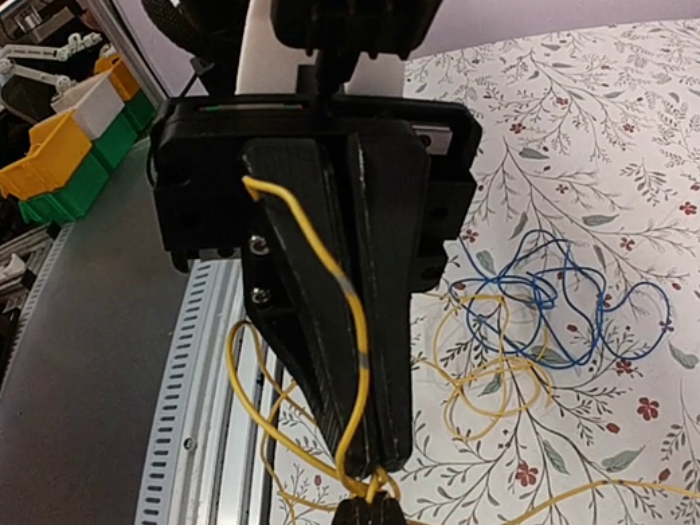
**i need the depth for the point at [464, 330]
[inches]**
I'd say 13.5 in.

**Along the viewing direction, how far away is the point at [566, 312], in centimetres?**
About 32.1 cm.

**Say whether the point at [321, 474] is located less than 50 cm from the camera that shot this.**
yep

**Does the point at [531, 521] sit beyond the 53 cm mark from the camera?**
nope

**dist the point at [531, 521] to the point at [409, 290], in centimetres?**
Looks like 23.1 cm.

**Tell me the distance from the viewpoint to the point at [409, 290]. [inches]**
I'd estimate 4.0 in.

